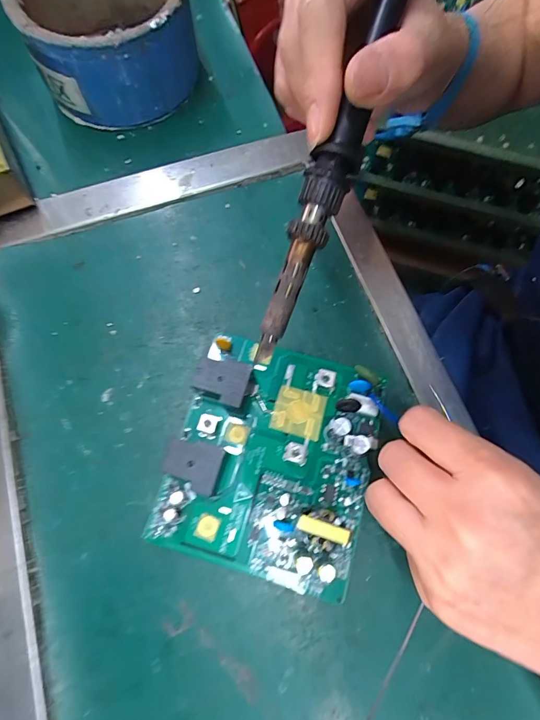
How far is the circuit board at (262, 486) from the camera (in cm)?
21.5
